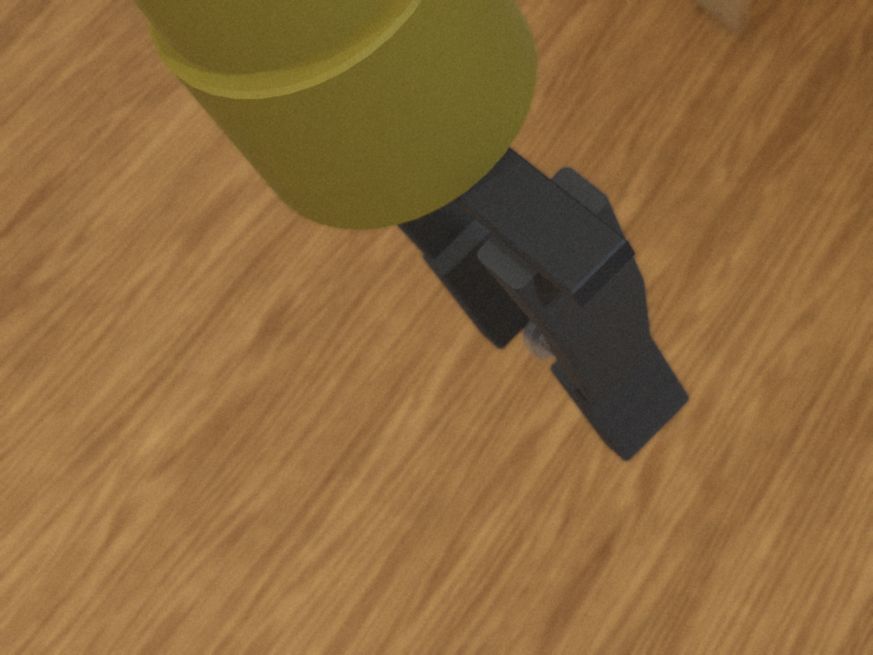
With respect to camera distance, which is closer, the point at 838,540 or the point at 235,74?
the point at 235,74

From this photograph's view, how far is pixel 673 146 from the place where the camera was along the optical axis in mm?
1934

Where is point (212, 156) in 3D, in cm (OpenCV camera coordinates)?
(-21.1, -16.1, 192.4)

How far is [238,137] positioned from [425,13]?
0.045 meters

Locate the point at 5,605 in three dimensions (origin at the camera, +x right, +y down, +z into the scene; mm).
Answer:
(-331, 213, 1570)

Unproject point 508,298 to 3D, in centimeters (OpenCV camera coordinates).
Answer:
(1.8, -0.7, 50.0)

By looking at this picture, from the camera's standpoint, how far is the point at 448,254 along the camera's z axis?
48.2 centimetres

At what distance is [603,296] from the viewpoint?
40.3 cm

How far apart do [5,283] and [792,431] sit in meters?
0.697

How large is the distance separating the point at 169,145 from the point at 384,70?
5.261 feet

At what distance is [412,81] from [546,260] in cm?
4.2

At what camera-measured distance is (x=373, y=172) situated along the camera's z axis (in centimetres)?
37.5

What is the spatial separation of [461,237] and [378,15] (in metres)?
0.134

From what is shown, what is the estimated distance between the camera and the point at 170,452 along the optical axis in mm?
1675

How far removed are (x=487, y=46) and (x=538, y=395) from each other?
53.18 inches

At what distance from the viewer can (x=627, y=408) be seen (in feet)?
1.536

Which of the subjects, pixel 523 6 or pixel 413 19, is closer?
pixel 413 19

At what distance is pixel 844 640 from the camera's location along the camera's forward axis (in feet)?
5.075

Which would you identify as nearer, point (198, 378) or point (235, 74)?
point (235, 74)

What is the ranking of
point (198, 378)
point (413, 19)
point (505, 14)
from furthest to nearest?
1. point (198, 378)
2. point (505, 14)
3. point (413, 19)

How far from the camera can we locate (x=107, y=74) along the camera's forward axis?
2007mm

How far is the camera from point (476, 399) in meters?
1.714

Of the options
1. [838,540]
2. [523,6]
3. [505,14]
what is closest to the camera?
[505,14]
